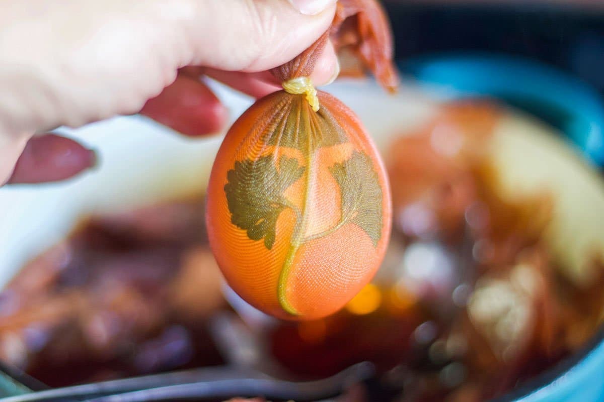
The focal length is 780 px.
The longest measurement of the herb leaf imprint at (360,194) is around 23 millimeters.
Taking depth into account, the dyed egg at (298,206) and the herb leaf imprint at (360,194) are 16 millimeters apart.
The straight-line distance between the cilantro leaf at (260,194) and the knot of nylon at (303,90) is 28 millimeters.
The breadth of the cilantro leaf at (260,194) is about 19 millimeters.
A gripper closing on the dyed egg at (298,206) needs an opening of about 43 millimeters.
